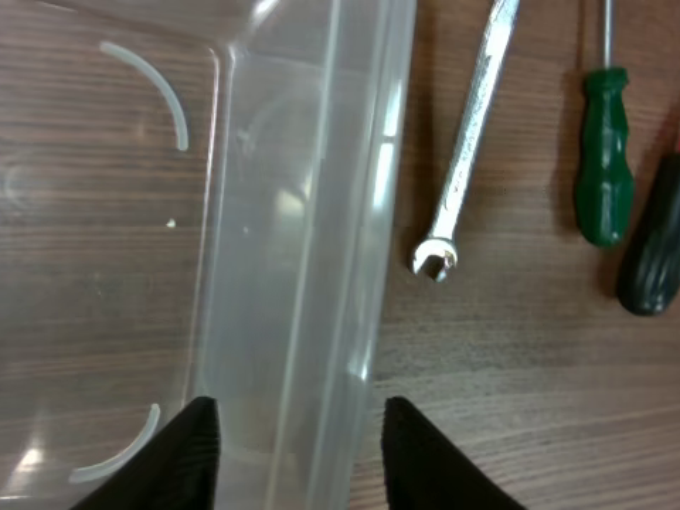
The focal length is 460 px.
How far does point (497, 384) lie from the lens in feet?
0.71

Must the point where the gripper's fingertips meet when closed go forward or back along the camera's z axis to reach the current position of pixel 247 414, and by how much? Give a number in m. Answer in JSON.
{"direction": "forward", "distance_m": 0.079}

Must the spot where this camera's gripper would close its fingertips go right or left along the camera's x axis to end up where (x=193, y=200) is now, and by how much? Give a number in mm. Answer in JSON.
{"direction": "left", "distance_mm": 41}

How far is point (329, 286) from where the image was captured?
177mm

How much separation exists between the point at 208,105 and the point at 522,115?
12.7cm

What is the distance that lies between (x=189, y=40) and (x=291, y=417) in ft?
0.46

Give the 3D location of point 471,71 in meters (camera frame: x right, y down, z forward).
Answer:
(0.051, -0.071, 0.183)

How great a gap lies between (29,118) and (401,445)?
13.7cm

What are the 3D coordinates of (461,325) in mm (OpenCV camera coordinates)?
(52, 30, 204)

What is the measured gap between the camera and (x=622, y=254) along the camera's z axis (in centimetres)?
23.1

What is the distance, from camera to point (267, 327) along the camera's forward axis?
171 mm

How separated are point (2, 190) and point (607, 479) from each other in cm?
31.4

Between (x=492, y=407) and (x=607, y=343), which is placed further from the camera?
(x=607, y=343)

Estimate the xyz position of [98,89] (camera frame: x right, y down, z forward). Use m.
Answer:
(-0.074, -0.051, 0.136)

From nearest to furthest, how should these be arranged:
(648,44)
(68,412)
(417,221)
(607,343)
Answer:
(68,412) → (417,221) → (648,44) → (607,343)

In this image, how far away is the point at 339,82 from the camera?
0.538 feet

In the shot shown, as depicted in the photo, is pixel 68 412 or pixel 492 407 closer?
pixel 68 412

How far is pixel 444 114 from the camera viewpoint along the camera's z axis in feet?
0.60

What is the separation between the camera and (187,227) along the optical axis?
153 millimetres

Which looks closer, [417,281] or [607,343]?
[417,281]

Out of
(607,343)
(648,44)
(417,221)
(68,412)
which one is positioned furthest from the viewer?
(607,343)

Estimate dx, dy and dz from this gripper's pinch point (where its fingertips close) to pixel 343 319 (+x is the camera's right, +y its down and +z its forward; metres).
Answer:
(0.009, -0.009, 0.087)

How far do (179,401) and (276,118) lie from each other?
4.23 inches

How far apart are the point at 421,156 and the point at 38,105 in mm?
132

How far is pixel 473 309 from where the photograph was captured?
20.5 cm

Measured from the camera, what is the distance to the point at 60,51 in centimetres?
13.0

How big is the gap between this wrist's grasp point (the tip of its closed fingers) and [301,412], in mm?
93
